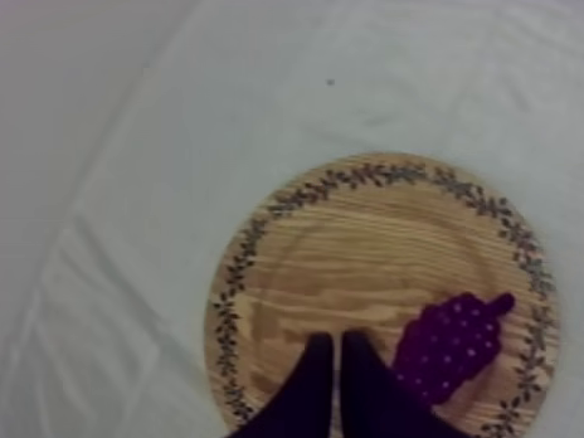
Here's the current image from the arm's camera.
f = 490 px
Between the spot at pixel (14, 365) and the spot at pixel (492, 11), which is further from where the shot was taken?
The spot at pixel (14, 365)
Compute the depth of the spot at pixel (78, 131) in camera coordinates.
About 567 millimeters
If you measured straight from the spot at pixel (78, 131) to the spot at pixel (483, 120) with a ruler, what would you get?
About 474 millimeters
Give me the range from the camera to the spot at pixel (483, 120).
About 444 millimeters
